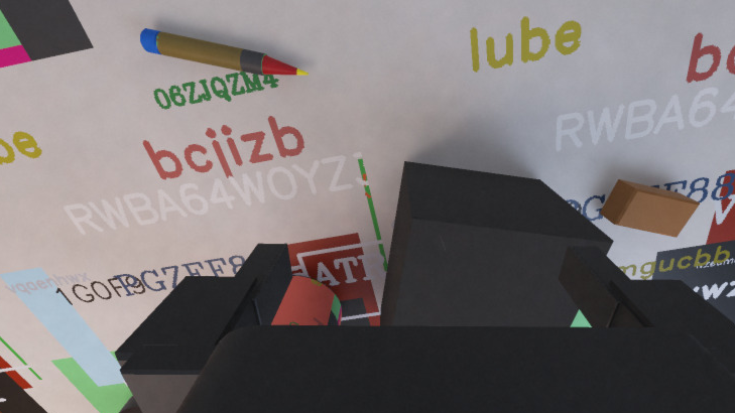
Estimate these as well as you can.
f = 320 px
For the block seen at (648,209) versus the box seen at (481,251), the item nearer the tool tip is the box.
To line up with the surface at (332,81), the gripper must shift left.
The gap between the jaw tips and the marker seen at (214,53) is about 17.4 cm.
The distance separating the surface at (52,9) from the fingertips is 25.5 cm.
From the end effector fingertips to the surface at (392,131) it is 13.4 cm.
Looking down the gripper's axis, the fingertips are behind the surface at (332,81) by 13.2 cm.
